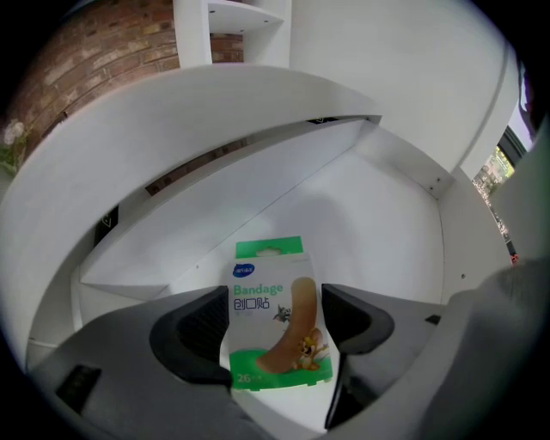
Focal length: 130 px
Input: How much distance separates the camera from pixel (351, 196) in mm? Digits only.
Output: 201
Input: Less than 250 millimetres between the lens and pixel (330, 238)? Yes or no?
Output: yes
Input: is pixel (350, 230) nearer to camera compared to pixel (382, 200)
Yes or no?
Output: yes
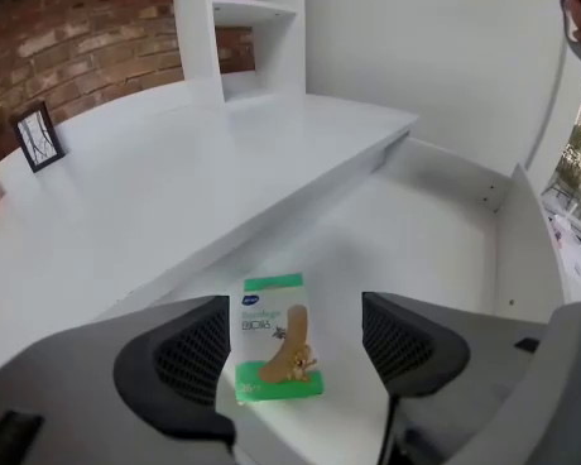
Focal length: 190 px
Input: How much distance separates the camera from pixel (467, 119) in mm? Digits only.
Output: 430
Input: Less than 100 millimetres between the lens and the open drawer at (446, 215)? Yes or no?
Output: no
Input: is pixel (346, 284) nearer to camera compared to the packet at (277, 340)
Yes or no?
Output: no
